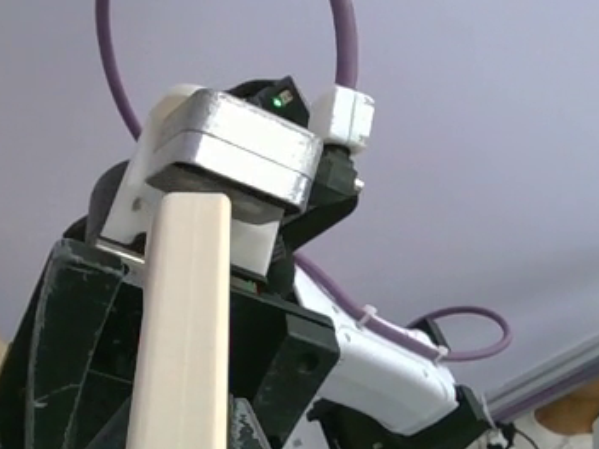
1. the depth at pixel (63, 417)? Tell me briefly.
From the viewpoint of this photo, pixel (63, 417) is 0.218 m away.
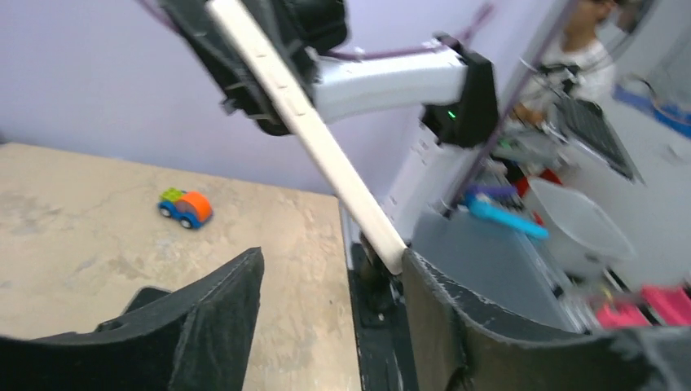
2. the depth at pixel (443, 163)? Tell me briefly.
From the viewpoint of this photo, pixel (443, 163) is 0.493 m away.
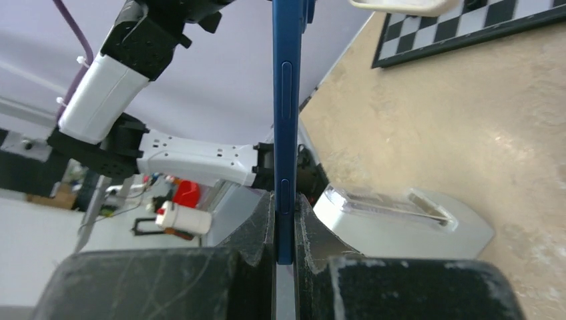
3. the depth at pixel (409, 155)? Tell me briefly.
From the viewpoint of this photo, pixel (409, 155) is 0.448 m away.
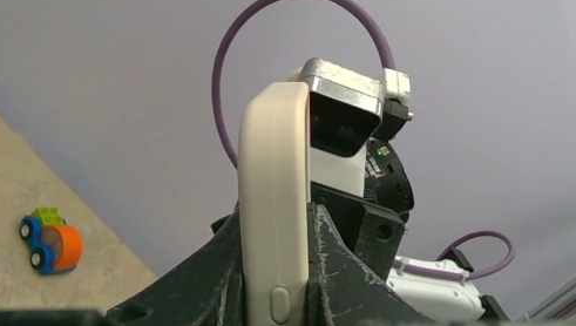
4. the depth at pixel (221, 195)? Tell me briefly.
From the viewpoint of this photo, pixel (221, 195) is 0.872 m away.
